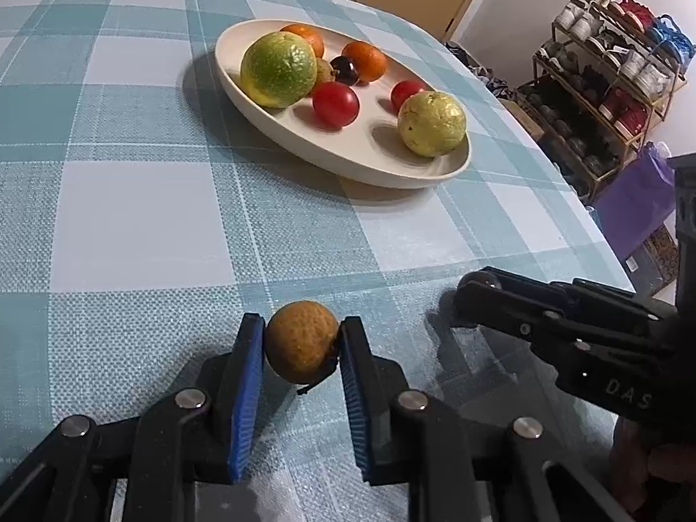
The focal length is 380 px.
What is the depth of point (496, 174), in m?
0.33
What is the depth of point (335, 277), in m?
0.19
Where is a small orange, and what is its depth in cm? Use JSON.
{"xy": [368, 58], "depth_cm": 31.2}
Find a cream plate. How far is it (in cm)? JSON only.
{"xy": [368, 150], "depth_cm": 26.7}
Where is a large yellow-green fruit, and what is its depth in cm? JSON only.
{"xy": [279, 66], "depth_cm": 22.2}
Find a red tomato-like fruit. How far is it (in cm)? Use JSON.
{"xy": [334, 100], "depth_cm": 24.9}
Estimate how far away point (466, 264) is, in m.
0.23
